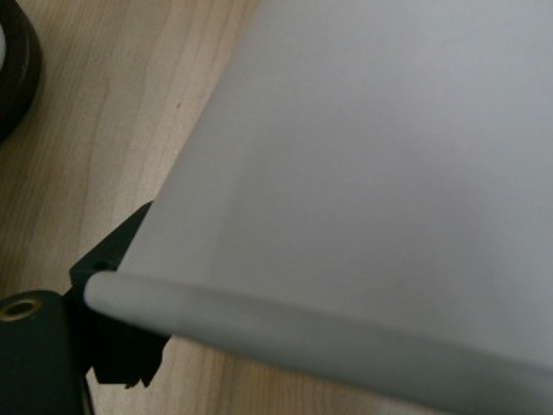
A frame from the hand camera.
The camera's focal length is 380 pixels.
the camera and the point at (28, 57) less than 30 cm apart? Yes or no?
Yes
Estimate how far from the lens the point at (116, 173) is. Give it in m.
About 0.166 m.
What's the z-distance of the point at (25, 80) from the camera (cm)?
Its depth is about 16.5 cm.
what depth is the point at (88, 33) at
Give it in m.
Roughly 0.183 m from the viewpoint.
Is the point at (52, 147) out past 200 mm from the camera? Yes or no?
No
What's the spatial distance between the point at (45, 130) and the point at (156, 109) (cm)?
I get 4.6 cm.
